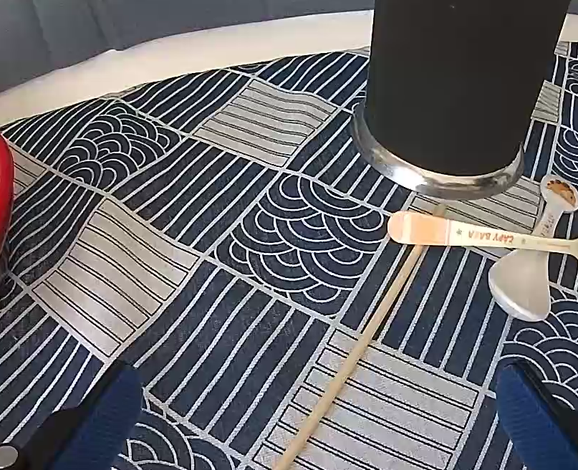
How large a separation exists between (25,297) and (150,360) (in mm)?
86

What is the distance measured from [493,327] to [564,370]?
4.4cm

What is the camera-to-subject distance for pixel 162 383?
182 mm

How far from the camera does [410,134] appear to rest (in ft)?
0.766

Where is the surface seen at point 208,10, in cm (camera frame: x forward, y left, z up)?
(35.8, 7.5, 20.2)

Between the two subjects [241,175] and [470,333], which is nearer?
[470,333]

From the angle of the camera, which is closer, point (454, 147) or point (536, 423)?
point (536, 423)

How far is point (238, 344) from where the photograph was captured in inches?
7.61

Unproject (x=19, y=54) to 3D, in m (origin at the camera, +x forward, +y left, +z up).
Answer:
(0.334, 0.256, 0.169)

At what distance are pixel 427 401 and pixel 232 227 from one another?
13.3cm

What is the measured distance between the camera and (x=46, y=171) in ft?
0.897

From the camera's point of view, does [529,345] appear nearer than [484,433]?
No

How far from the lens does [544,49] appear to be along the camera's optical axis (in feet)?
0.590

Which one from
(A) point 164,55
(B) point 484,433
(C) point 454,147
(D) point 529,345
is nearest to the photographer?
(B) point 484,433

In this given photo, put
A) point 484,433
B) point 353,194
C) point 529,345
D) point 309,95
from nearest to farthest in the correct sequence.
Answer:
point 484,433, point 529,345, point 353,194, point 309,95

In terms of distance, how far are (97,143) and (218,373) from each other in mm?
186

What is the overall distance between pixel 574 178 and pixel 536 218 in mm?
59

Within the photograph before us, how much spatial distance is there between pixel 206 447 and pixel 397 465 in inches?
3.08

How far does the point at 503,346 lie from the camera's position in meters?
0.186

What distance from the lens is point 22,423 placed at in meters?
0.167

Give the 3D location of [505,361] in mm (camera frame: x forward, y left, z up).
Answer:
(181, -100, -59)

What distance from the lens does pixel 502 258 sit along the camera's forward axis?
200 millimetres

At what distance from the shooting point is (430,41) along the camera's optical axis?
0.187 metres
